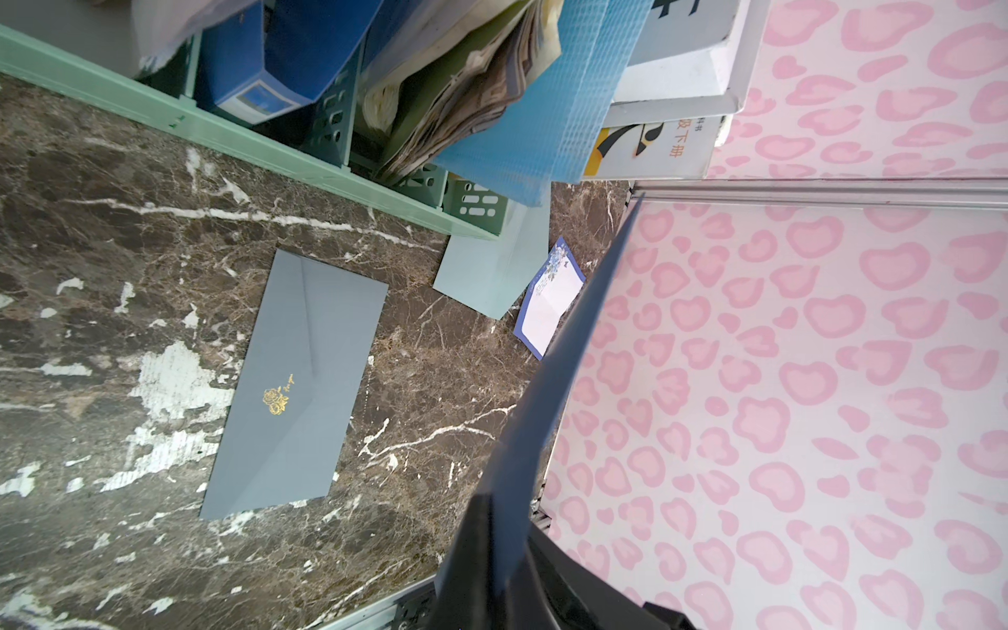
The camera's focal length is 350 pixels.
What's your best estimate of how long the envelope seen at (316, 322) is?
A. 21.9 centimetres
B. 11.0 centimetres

A.

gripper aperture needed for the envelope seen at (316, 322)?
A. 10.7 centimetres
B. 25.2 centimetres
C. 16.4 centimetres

A.

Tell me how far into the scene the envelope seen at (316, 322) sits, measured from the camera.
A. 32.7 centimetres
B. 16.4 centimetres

A.

